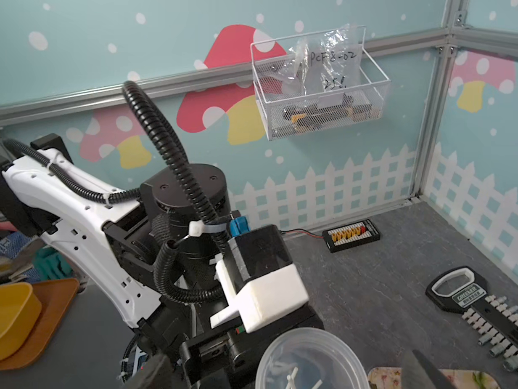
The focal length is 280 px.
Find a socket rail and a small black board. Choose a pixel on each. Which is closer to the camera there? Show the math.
Socket rail: at (459, 293), depth ≈ 61.5 cm
Small black board: at (351, 235), depth ≈ 78.2 cm
Depths: 61.5 < 78.2
Answer: socket rail
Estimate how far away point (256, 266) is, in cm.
15.3
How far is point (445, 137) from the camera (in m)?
0.804
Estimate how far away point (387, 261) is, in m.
0.721
